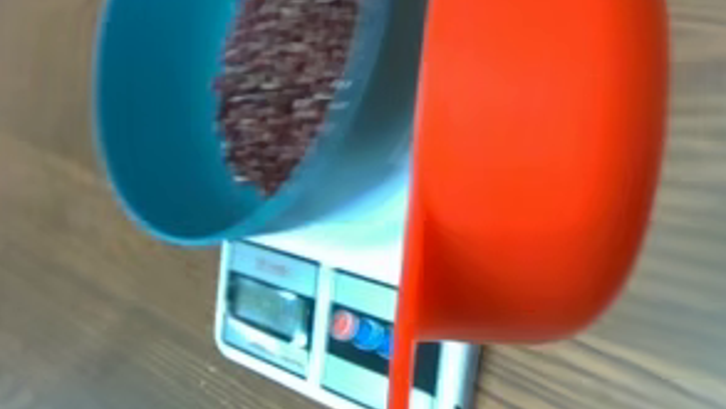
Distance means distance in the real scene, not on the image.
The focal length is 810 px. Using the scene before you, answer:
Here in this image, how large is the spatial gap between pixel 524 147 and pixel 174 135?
0.290 m

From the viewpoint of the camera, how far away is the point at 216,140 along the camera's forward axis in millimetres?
373

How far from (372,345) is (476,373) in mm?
46

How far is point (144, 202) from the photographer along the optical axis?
331 millimetres

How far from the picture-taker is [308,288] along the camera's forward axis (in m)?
0.370

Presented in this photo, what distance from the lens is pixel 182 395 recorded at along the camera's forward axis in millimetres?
454

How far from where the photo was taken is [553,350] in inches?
12.06

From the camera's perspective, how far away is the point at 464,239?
0.099m

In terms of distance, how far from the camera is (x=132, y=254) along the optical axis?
50.6 centimetres

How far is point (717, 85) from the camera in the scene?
0.903 ft

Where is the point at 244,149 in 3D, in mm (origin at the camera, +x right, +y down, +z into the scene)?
(-52, -24, 362)

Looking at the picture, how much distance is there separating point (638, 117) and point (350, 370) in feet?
0.889

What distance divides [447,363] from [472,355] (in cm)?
1.1

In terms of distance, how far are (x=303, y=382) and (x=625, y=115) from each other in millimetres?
297

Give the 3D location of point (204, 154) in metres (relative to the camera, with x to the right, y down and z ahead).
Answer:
(-0.070, -0.022, 0.367)

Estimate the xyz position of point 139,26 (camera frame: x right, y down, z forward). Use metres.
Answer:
(-0.099, -0.080, 0.365)

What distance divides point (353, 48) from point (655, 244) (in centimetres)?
13.6

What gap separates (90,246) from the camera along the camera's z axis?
53.9 cm
